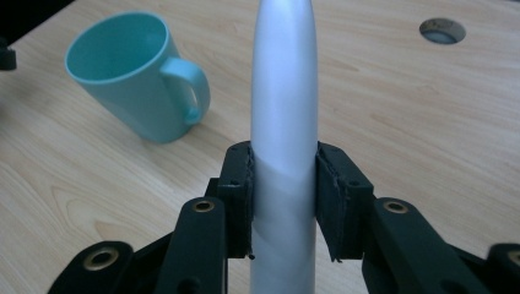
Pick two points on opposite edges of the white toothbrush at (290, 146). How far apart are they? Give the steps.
Physical size ≈ 2.3 cm
Opposite edges: (252, 146), (317, 146)
Apparent size = 317 - 252 = 65 px
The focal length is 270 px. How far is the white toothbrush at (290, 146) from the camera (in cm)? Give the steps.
Depth = focal length * physical size / apparent size = 270 * 2.3 / 65 = 9.6 cm
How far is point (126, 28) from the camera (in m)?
0.242
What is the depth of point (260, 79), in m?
0.092
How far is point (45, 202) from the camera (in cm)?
26.4
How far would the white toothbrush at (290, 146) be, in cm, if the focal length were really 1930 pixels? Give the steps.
Depth = focal length * physical size / apparent size = 1930 * 2.3 / 65 = 68.3 cm
